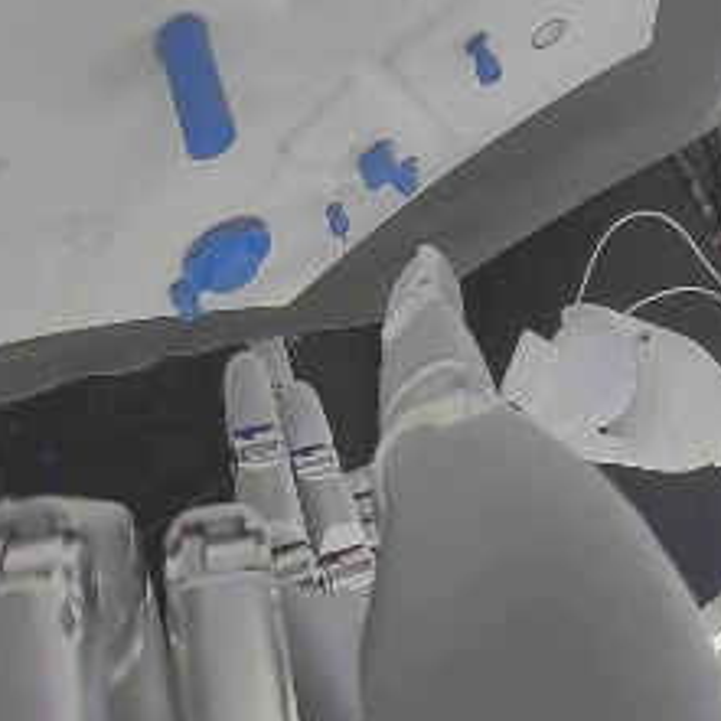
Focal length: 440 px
Seen from the camera, the blue cylinder at pixel <197, 86> lies at a depth of 12.9cm.
Depth-wise, the point at <595, 327> exceeds the point at <451, 27> by 10.4cm.
Taking depth into account, the blue cylinder at pixel <197, 86> and the point at <132, 393> are 80.1cm apart.
Looking through the camera, the point at <340, 24> is about 17.5cm away.
